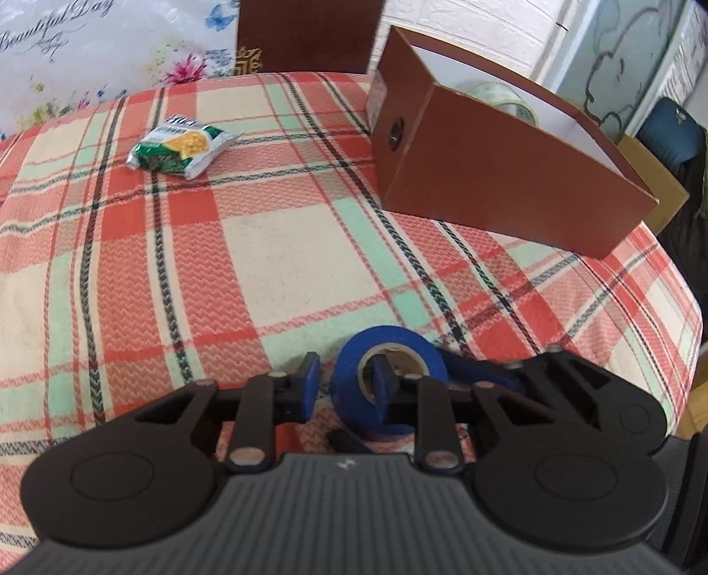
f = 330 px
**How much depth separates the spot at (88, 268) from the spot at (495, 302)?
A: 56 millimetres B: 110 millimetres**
A

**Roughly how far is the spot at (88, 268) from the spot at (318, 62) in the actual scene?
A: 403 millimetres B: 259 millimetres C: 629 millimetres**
A

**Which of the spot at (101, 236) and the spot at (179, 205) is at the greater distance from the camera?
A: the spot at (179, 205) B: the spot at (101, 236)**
A

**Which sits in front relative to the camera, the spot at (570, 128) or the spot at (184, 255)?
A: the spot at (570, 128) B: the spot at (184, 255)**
B

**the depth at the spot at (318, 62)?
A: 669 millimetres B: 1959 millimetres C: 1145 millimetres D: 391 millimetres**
D

